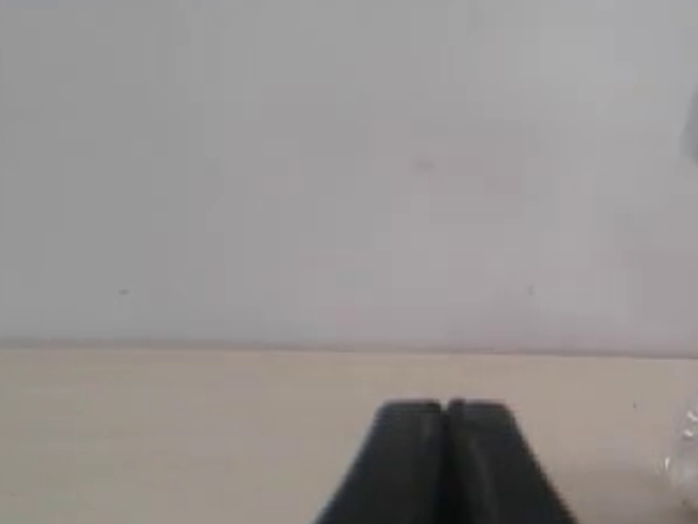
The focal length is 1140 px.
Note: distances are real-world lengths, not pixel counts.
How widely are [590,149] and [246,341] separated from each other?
0.242 meters

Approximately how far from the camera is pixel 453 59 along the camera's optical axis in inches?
25.85

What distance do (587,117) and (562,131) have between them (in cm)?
1.8

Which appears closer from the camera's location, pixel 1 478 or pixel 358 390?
pixel 1 478

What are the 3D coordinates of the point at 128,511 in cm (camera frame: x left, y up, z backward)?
(9.9, -11.2, -53.9)

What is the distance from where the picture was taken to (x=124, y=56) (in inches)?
25.14

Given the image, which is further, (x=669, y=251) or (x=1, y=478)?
(x=669, y=251)

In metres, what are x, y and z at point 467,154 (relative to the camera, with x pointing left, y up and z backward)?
(-0.071, 0.065, -0.683)

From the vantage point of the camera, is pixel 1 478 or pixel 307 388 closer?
pixel 1 478

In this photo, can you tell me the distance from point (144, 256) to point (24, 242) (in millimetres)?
67

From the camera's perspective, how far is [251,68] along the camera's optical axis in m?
0.646

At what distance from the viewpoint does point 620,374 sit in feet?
2.348

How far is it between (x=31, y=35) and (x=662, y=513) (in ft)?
1.356

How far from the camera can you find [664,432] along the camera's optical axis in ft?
2.102

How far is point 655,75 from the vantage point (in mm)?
673

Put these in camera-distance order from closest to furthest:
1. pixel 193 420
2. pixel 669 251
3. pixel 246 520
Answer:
pixel 246 520
pixel 193 420
pixel 669 251

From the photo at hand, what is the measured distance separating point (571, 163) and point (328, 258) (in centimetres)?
16.1

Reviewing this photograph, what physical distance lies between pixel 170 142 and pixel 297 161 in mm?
73

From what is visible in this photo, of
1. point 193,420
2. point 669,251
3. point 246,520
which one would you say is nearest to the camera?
point 246,520

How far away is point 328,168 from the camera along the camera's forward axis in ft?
2.220

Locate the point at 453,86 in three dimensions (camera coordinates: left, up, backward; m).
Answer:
(-0.061, 0.103, -0.664)

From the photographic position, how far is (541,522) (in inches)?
3.60

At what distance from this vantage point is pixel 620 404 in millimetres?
672
